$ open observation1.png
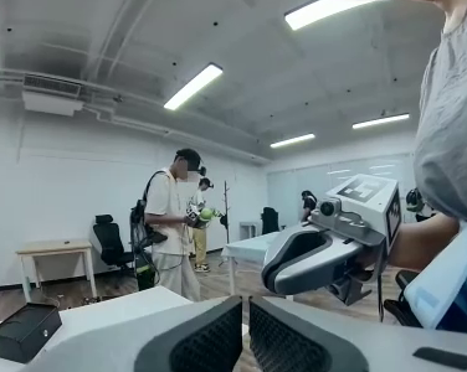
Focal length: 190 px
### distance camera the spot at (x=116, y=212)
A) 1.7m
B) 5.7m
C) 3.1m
C

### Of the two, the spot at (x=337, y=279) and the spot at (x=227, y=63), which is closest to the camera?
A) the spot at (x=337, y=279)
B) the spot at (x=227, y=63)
A

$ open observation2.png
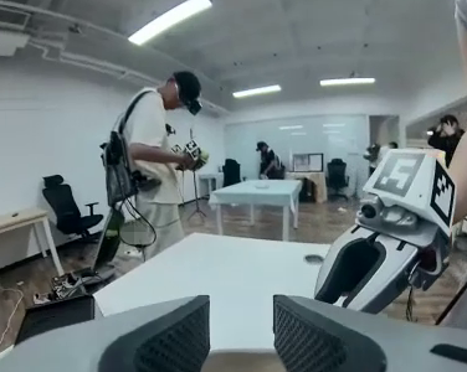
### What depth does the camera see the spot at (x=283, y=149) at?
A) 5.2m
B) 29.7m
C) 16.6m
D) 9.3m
A

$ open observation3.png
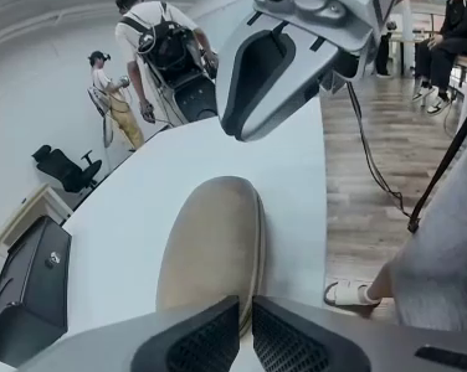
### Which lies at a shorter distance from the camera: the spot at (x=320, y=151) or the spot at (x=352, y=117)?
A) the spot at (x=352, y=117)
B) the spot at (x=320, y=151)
B

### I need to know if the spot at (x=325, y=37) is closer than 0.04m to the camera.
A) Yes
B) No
B

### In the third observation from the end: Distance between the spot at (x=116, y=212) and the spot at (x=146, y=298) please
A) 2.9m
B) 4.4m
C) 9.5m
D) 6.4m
A

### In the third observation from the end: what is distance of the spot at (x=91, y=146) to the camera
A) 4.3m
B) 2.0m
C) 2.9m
C

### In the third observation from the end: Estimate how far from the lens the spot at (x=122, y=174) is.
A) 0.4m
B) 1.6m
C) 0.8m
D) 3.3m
D

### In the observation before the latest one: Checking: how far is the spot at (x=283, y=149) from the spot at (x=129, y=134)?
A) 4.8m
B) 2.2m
A

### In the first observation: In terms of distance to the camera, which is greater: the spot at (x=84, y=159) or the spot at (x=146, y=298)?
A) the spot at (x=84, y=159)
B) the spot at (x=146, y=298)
A

